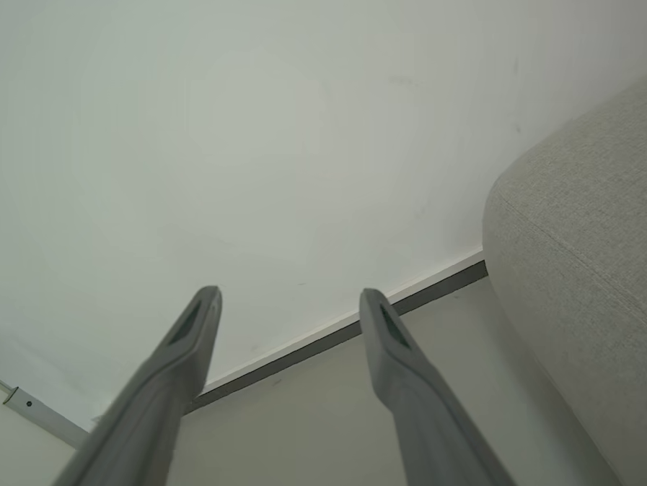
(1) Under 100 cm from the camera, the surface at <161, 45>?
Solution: yes
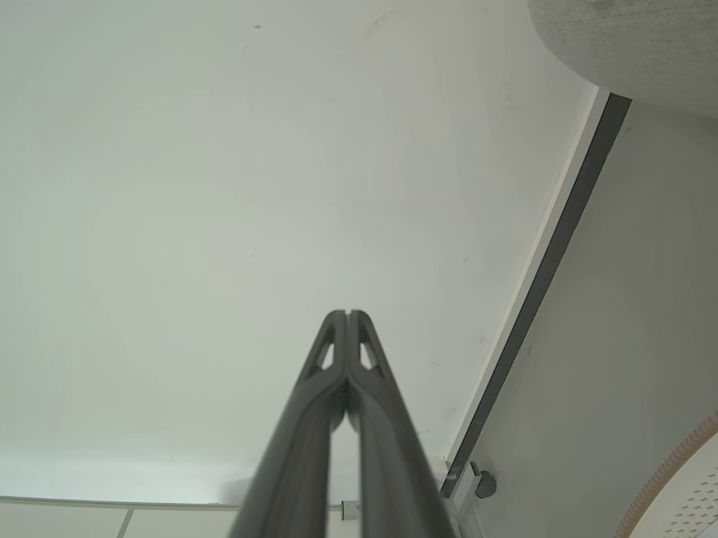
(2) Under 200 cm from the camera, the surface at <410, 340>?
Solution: yes
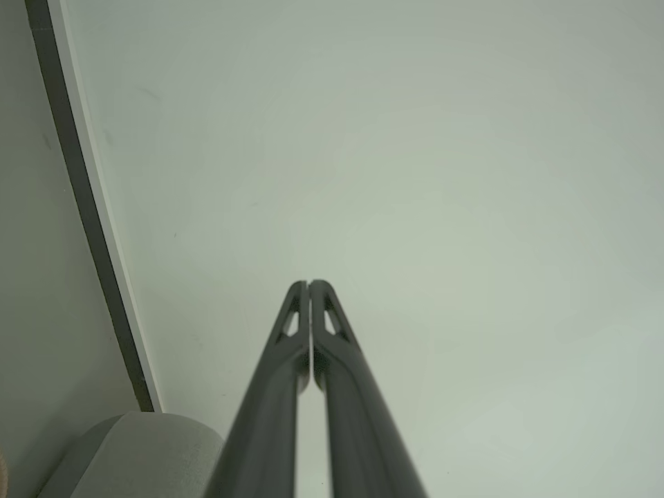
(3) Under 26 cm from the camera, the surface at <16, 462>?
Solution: no
